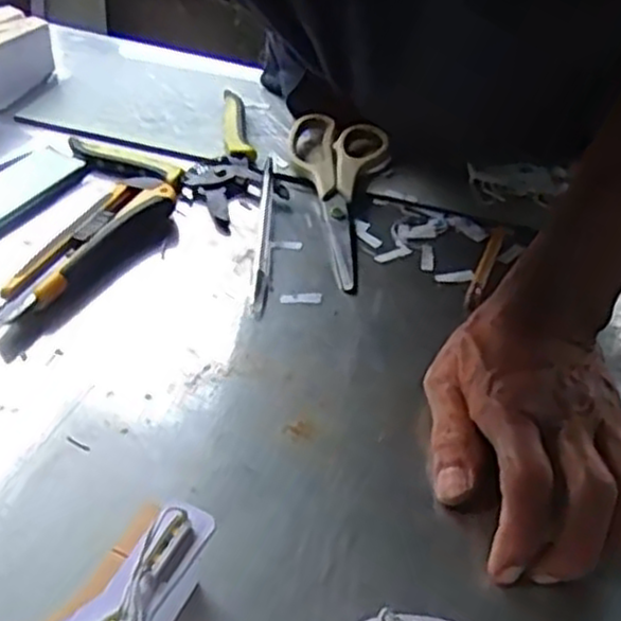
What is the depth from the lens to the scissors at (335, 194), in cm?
55.3
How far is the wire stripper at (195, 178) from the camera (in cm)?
58.2
